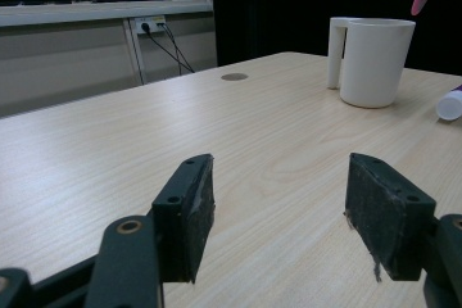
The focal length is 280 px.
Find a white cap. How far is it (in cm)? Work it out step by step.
Position in the image: (454, 103)
Opposite edges: (447, 95), (460, 115)
Apparent span = sqrt((460 - 447)**2 + (115 - 95)**2) = 24 px
Physical span ~ 2.5 cm
Distance from the camera = focal length * physical span / apparent span = 280 * 2.5 / 24 = 29.2 cm
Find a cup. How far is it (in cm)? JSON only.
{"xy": [379, 36], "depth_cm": 30.2}
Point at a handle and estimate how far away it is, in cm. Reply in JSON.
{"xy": [339, 22], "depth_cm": 36.6}
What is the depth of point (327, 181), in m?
0.22
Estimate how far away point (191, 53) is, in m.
1.72
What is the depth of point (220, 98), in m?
0.40
